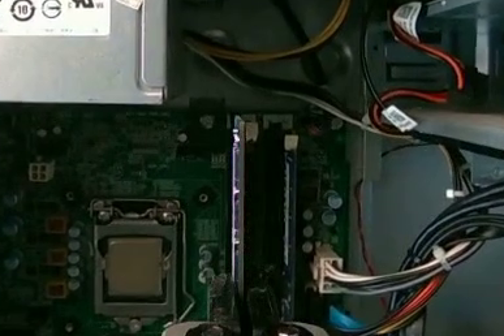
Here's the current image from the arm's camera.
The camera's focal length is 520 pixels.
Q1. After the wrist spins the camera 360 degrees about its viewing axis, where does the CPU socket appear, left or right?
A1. left

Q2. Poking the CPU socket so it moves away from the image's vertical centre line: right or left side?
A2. right

